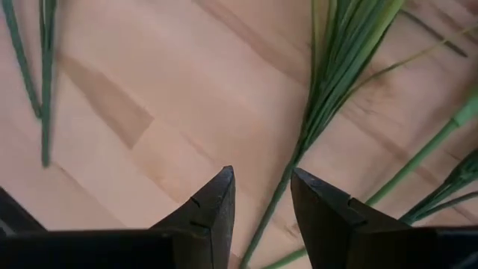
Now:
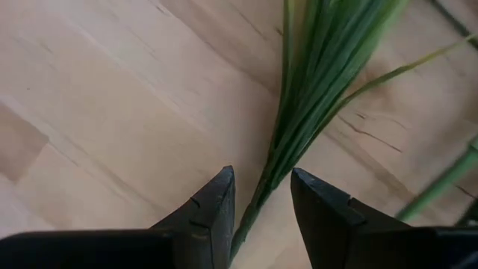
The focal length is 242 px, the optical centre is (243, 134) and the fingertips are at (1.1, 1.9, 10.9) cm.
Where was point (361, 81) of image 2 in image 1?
[366, 76]
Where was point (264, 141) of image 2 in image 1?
[298, 119]
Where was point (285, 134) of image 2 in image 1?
[312, 112]
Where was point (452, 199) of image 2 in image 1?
[444, 162]
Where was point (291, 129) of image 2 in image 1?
[316, 108]
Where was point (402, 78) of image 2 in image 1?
[397, 73]
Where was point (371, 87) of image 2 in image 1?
[373, 79]
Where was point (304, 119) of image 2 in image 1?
[325, 101]
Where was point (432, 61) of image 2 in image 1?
[419, 59]
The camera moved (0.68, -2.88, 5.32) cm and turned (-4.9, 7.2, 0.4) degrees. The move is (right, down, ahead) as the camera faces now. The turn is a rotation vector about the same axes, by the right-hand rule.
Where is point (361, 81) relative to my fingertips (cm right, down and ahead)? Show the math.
In image 1: (366, 76)
Lens distortion: small
Without the rotation = (366, 76) rotated by (4.9, -7.2, -0.4) degrees = (332, 57)
Disparity in x = 332 − 361 = -29 px
Pixels from centre = 332 − 243 = 89 px
Depth = (focal length × move right − pixels from centre × move ahead) ÷ disparity = (242 × 0.68 − 89 × 5.32) ÷ (-29) = (164.56 − 473.48) ÷ (-29) = -308.92 ÷ (-29) = 10.7 cm
Right of the camera = (x − centre x) × depth ÷ focal length = (361 − 243) × 10.7 ÷ 242 = 5.2 cm
Down from the camera = (y − centre y) × depth ÷ focal length = (81 − 134) × 10.7 ÷ 242 = -2.3 cm
From the fingertips = (right, down, depth) − fingertips = (5.2, -2.3, 10.7) − (1.1, 1.9, 10.9) = (4.1, -4.2, -0.2) cm
Between the fingers? no
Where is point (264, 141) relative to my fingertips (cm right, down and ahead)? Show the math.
In image 1: (298, 119)
Lens distortion: small
Without the rotation = (298, 119) rotated by (4.9, -7.2, -0.4) degrees = (267, 98)
Disparity in y = 98 − 141 = -43 px
Pixels from centre = 98 − 134 = -36 px
Depth = (focal length × move down − pixels from centre × move ahead) ÷ disparity = (242 × (-2.88) − (-36) × 5.32) ÷ (-43) = (-696.96 − (-191.52)) ÷ (-43) = -505.44 ÷ (-43) = 11.8 cm
Right of the camera = (x − centre x) × depth ÷ focal length = (264 − 243) × 11.8 ÷ 242 = 1.0 cm
Down from the camera = (y − centre y) × depth ÷ focal length = (141 − 134) × 11.8 ÷ 242 = 0.3 cm
From the fingertips = (right, down, depth) − fingertips = (1.0, 0.3, 11.8) − (1.1, 1.9, 10.9) = (-0.1, -1.6, 0.9) cm
Between the fingers? maybe
